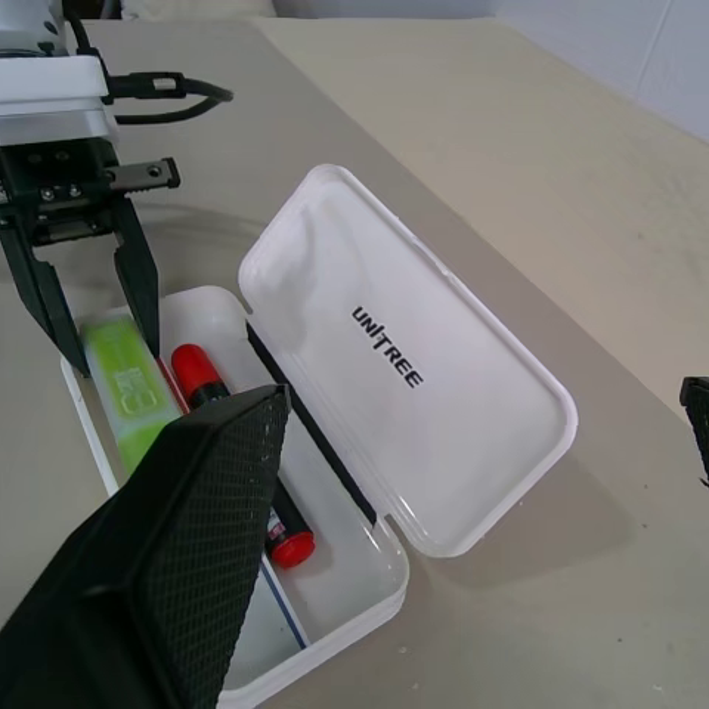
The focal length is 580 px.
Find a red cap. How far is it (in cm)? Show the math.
Position in the image: (293, 550)
Edges: (275, 562), (313, 539)
Size in pixels = √((313 - 275)² + (562 - 539)²) = 44 px
True size ≈ 1.7 cm
Depth = focal length × true size / size in pixels = 580 × 1.7 / 44 = 22.4 cm
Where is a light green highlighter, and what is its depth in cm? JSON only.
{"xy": [139, 402], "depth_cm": 24.9}
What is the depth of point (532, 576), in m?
0.252
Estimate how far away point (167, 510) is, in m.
0.062
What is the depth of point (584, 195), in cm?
50.8
